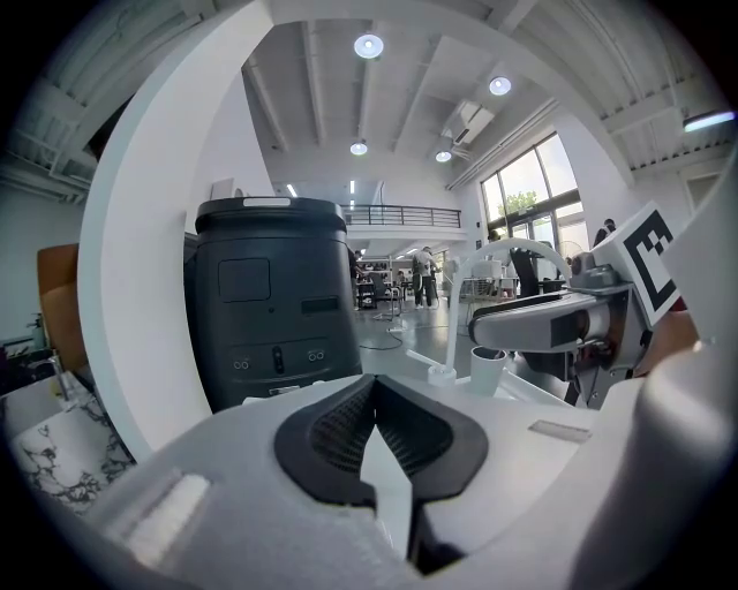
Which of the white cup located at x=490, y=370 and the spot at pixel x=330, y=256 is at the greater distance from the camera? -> spot at pixel x=330, y=256
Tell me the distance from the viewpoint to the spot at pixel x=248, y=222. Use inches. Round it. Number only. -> 17
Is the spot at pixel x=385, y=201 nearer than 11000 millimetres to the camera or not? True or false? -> True
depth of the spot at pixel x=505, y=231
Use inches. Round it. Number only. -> 185
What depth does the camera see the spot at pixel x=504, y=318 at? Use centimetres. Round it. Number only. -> 11
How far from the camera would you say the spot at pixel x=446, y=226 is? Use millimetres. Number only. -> 6201
